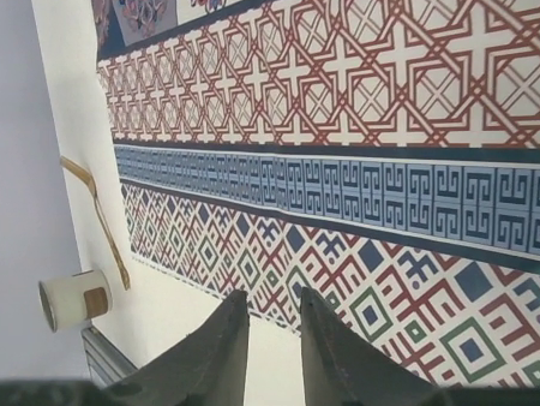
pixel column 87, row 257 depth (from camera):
75 cm
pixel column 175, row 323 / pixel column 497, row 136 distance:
40 cm
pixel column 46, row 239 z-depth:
82 cm
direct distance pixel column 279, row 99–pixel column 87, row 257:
56 cm
